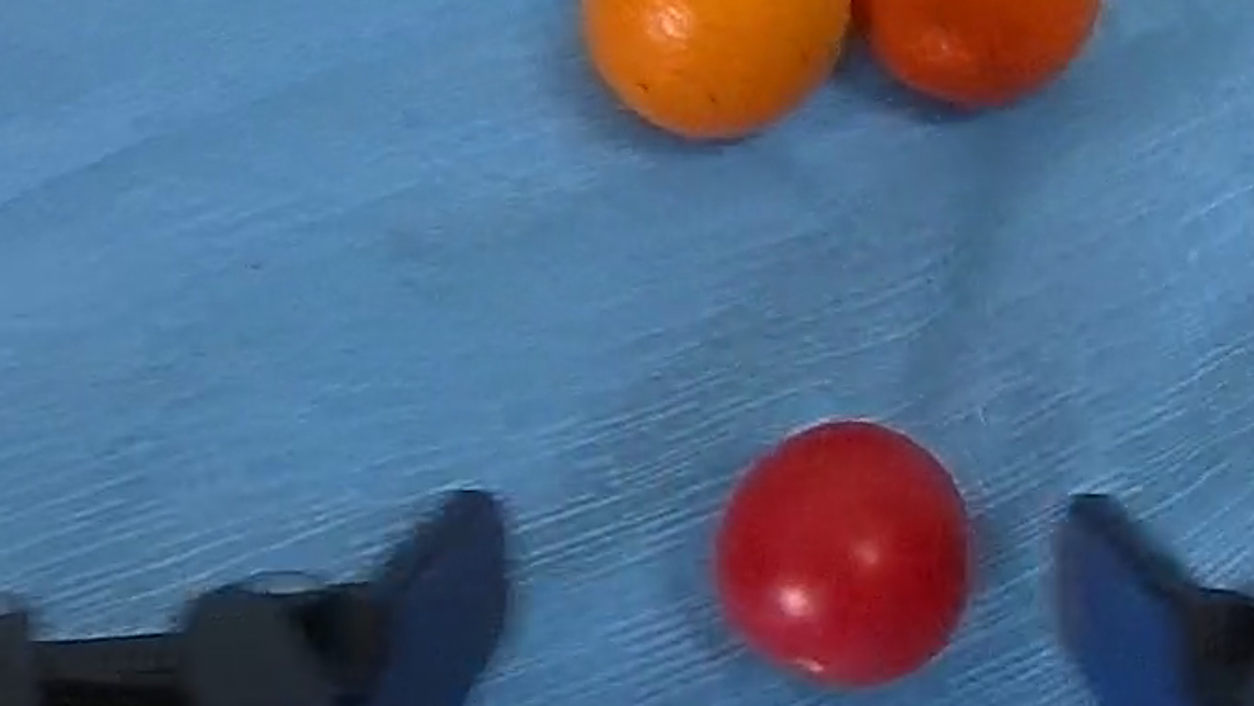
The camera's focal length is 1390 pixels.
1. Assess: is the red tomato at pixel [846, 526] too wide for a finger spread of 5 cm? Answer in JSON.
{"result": false}
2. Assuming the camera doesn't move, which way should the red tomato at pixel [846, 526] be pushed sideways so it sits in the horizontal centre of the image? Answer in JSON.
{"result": "left"}
